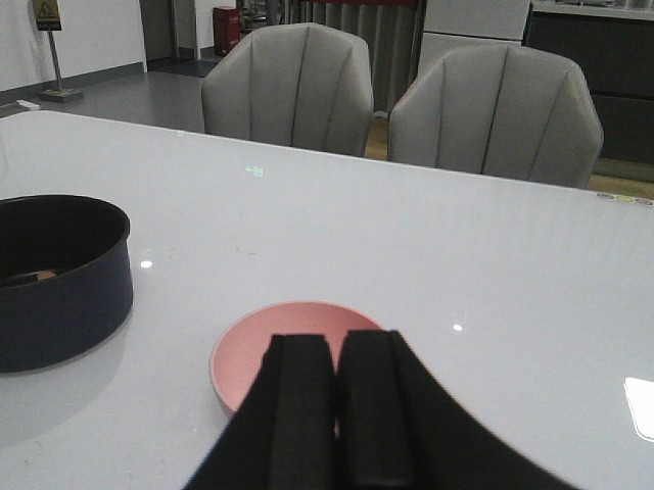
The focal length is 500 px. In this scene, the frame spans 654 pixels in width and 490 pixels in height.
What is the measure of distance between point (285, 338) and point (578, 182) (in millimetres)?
1116

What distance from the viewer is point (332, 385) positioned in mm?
98

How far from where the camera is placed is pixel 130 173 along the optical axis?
0.813 m

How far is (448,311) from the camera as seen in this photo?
0.514m

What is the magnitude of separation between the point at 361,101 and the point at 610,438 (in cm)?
95.4

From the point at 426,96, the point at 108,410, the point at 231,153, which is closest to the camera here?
the point at 108,410

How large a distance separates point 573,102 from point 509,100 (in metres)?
0.141

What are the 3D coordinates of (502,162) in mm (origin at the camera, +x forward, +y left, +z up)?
(1205, -410, 172)

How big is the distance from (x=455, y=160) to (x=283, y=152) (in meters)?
0.492

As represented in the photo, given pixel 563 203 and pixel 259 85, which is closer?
pixel 563 203

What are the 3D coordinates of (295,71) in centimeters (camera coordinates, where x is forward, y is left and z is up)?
(131.9, 9.3, 42.8)

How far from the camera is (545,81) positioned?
3.723 feet

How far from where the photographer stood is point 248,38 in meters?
1.305

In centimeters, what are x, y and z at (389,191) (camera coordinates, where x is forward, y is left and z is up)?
(79.0, -9.3, 6.8)

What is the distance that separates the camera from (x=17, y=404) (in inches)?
15.05

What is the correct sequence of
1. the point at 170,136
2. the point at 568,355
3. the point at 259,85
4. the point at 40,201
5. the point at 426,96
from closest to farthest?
the point at 568,355
the point at 40,201
the point at 170,136
the point at 426,96
the point at 259,85

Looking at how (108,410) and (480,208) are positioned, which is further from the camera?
(480,208)

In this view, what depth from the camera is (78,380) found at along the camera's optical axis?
407 millimetres

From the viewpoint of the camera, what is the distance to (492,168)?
1.223m

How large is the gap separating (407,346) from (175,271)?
48.7 cm

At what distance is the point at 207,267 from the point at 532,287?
1.203ft

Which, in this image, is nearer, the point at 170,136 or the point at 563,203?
the point at 563,203

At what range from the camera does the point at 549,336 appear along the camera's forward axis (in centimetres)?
48.7
